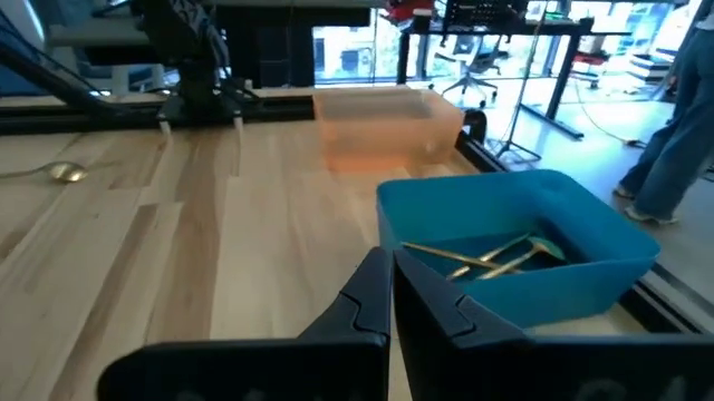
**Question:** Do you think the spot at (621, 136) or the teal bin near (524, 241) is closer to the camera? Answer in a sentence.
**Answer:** Checking the spot at (621, 136) against the teal bin near (524, 241), the one with less depth is the teal bin near (524, 241).

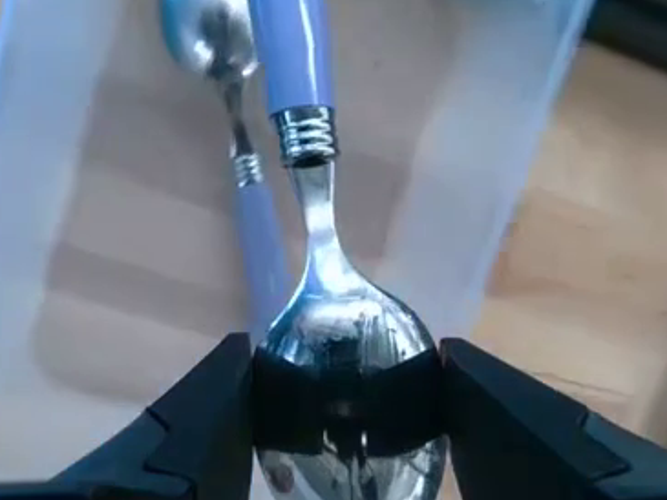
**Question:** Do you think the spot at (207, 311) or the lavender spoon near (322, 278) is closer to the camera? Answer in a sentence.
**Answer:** Checking the spot at (207, 311) against the lavender spoon near (322, 278), the one with less depth is the lavender spoon near (322, 278).

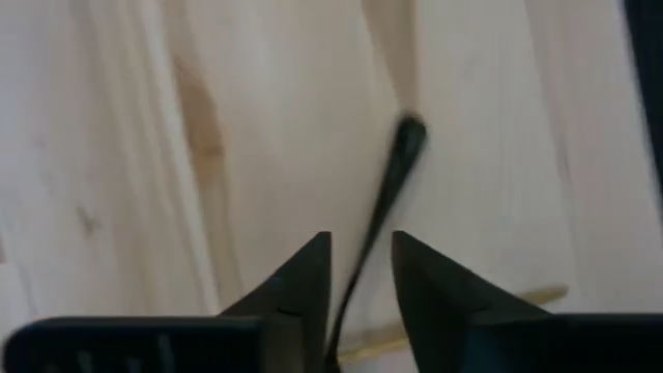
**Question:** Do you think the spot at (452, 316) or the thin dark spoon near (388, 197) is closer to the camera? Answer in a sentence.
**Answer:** Checking the spot at (452, 316) against the thin dark spoon near (388, 197), the one with less depth is the spot at (452, 316).

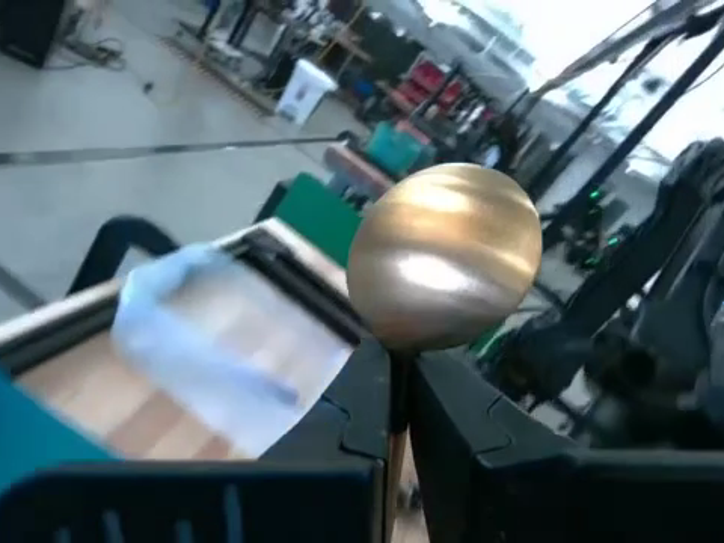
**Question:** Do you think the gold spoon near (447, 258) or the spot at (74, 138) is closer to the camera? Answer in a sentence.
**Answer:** Checking the gold spoon near (447, 258) against the spot at (74, 138), the one with less depth is the gold spoon near (447, 258).

